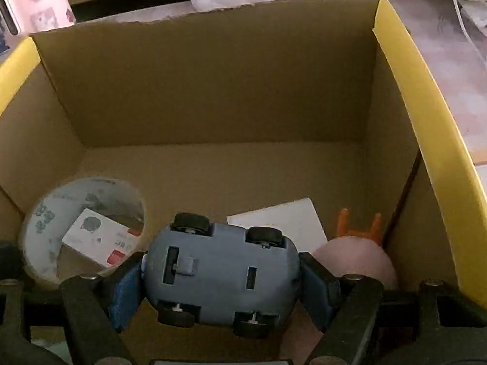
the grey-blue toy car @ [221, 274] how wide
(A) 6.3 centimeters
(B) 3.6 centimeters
B
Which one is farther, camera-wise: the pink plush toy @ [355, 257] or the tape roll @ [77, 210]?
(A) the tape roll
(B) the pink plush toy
A
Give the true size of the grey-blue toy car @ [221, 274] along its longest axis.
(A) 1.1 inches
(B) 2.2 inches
B
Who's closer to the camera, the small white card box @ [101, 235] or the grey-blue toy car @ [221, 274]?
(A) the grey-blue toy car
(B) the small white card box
A
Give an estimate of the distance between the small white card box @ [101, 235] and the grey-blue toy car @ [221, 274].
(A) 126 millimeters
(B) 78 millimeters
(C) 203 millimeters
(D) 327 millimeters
A
